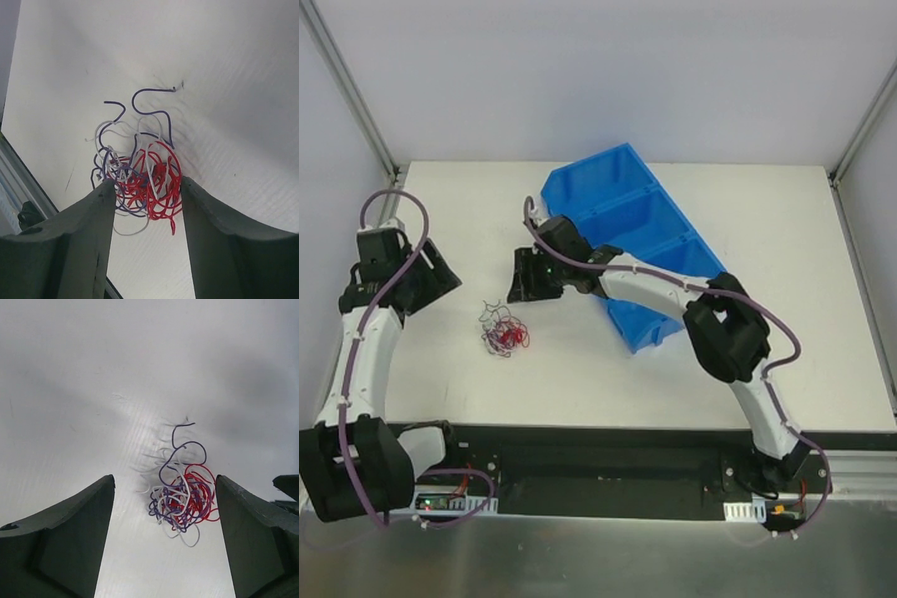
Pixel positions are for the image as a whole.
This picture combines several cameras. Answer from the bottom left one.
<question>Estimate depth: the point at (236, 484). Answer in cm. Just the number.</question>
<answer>12.0</answer>
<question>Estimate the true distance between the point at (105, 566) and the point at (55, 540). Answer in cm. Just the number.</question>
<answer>25.9</answer>
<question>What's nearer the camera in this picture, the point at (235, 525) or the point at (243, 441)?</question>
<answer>point at (235, 525)</answer>
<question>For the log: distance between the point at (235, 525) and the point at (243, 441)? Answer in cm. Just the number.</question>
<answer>24.0</answer>
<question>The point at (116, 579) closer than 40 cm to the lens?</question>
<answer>yes</answer>
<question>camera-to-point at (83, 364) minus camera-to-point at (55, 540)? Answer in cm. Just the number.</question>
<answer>17.7</answer>
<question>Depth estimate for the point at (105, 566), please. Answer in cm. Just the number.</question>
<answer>30.3</answer>
